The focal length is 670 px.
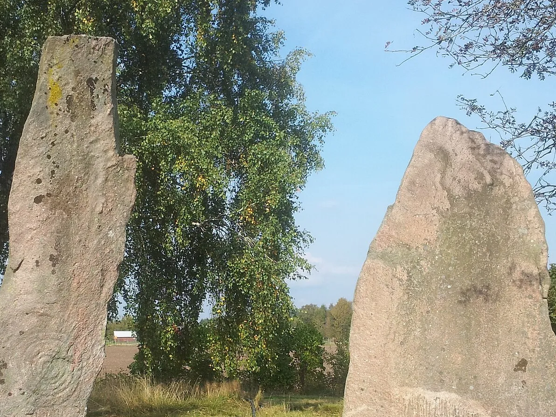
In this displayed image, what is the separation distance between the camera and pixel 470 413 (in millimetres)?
7112

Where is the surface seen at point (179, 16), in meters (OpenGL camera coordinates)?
(-2.16, 4.16, -15.01)

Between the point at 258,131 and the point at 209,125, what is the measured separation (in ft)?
3.90

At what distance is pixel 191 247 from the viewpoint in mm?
15368

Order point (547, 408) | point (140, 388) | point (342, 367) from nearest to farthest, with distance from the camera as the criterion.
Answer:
point (547, 408) → point (140, 388) → point (342, 367)

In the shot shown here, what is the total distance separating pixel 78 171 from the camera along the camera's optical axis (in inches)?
316

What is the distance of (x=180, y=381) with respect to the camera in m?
16.8

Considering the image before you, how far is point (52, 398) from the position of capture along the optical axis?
7.30 metres

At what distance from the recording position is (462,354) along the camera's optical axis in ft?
23.9

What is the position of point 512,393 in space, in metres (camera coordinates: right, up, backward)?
(2.47, -1.95, -7.12)

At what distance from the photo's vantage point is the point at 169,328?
14255 millimetres

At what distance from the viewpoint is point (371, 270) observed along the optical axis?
302 inches

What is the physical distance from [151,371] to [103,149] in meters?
9.86

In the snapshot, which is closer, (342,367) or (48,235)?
(48,235)

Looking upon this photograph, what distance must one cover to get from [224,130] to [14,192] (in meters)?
6.93

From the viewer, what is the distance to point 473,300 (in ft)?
24.6

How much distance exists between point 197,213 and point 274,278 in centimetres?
207

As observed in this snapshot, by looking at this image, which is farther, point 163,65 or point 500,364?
point 163,65

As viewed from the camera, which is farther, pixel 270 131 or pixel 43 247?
pixel 270 131

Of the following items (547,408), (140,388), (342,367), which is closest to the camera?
(547,408)

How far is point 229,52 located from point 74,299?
8.86m

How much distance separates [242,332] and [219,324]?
28.1 inches

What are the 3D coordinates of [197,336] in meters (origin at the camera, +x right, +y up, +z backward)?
(-2.05, -3.23, -16.78)
